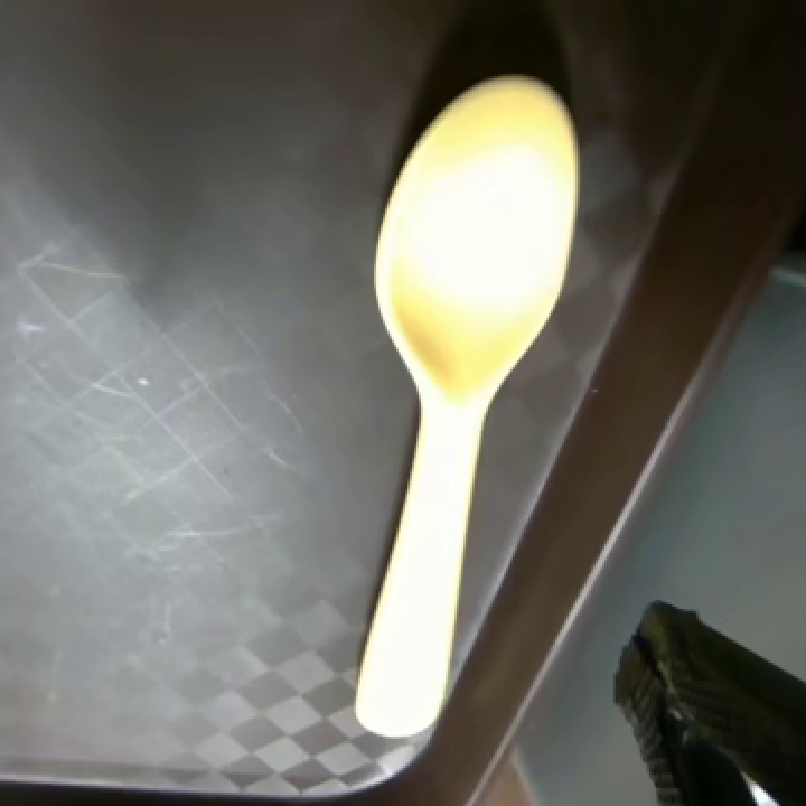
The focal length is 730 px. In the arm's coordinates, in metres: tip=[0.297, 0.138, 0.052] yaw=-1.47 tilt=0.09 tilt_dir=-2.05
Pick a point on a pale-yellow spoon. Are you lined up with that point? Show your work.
Pale-yellow spoon: at (473, 245)
Going straight down, the gripper lands at: (274, 430)
Gap right in the image ≈ 0.032 m
Gap up in the image ≈ 0.042 m
Image right, in the arm's axes = (cos(yaw), sin(yaw)) = (cos(-1.47), sin(-1.47)) = (0.101, -0.995)
Image up, in the arm's axes = (-sin(yaw), cos(yaw)) = (0.995, 0.101)
Move = gap right × image right + gap up × image up = 0.032 × (0.101, -0.995) + 0.042 × (0.995, 0.101) = (0.045, -0.028) m
New position = tip + move = (0.297, 0.138) + (0.045, -0.028) = (0.342, 0.110) m
Length of the move = √(0.045² + (-0.028)²) = 0.053 m
Lined up (within 0.02 m)? 0.053 ≥ 0.02, so no
